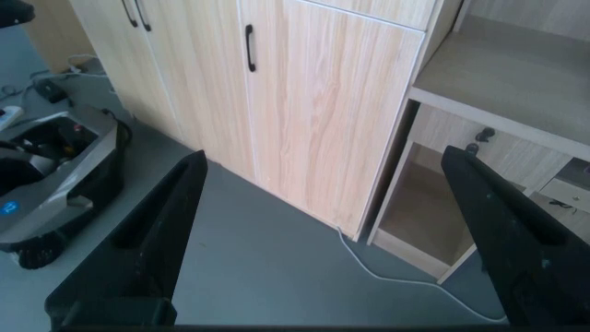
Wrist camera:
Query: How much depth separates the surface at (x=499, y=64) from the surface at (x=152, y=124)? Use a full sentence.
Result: The additional distance from the camera to the surface at (x=152, y=124), beyond the surface at (x=499, y=64), is 62 centimetres.
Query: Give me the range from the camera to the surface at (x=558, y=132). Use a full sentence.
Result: The picture puts the surface at (x=558, y=132) at a depth of 51 centimetres.
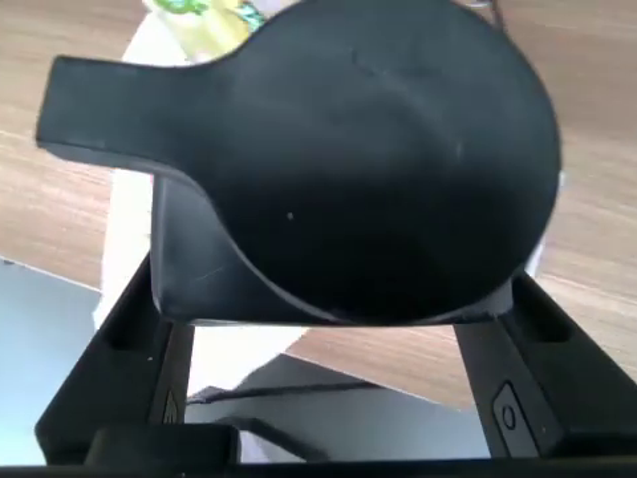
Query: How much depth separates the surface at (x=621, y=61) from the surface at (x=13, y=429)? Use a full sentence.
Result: The additional distance from the camera to the surface at (x=13, y=429), beyond the surface at (x=621, y=61), is 58 centimetres.
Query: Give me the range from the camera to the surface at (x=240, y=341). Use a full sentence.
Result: The picture puts the surface at (x=240, y=341) at a depth of 37 centimetres.
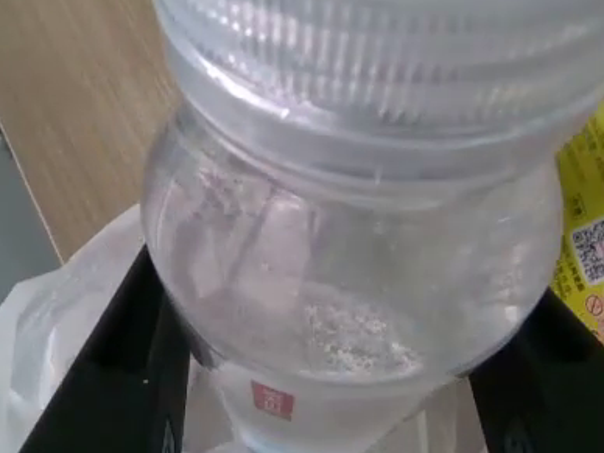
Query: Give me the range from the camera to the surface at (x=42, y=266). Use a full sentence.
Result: The picture puts the surface at (x=42, y=266) at a depth of 86 centimetres.
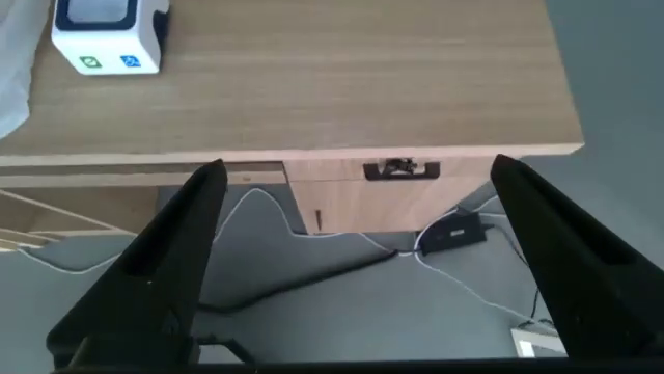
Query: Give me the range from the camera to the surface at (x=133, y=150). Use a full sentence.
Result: The picture puts the surface at (x=133, y=150) at a depth of 34 centimetres.
